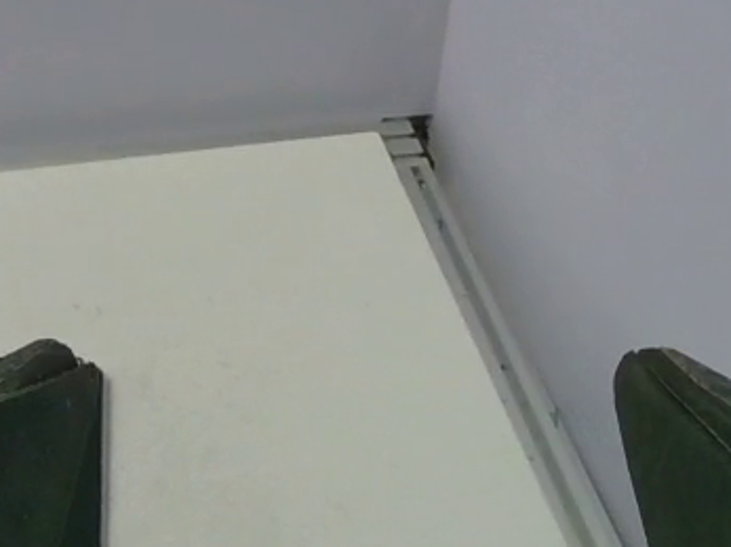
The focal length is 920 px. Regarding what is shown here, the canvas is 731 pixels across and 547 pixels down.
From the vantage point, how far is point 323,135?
0.83 metres

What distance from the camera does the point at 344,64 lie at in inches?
31.91

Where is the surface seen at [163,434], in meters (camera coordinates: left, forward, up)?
(0.129, 0.588, -0.102)

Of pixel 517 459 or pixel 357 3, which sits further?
pixel 357 3

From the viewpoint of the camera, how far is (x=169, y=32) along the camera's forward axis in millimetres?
744

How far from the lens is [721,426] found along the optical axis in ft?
0.34

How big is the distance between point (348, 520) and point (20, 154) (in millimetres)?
440

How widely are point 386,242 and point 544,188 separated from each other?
0.475 feet

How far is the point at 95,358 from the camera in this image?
0.63 metres

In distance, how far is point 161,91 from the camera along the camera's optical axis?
78.2 centimetres

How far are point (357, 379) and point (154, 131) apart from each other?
32.3 cm

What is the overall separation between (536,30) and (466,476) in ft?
1.00

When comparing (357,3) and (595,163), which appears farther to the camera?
(357,3)

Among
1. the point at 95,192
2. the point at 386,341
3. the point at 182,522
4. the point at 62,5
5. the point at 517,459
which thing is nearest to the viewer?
the point at 182,522

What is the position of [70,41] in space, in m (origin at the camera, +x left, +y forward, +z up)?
(0.236, 0.726, 0.187)

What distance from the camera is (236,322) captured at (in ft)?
2.16

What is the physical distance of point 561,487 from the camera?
585mm

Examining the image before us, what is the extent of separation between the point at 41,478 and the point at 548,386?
0.55 metres

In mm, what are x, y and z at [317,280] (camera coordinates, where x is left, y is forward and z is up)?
(36, 694, -5)

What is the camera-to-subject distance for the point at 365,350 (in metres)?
0.65

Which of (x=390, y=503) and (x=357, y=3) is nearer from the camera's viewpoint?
(x=390, y=503)

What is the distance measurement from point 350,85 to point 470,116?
12.7 cm

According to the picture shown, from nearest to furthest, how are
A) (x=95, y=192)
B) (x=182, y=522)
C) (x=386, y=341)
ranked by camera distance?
(x=182, y=522) → (x=386, y=341) → (x=95, y=192)
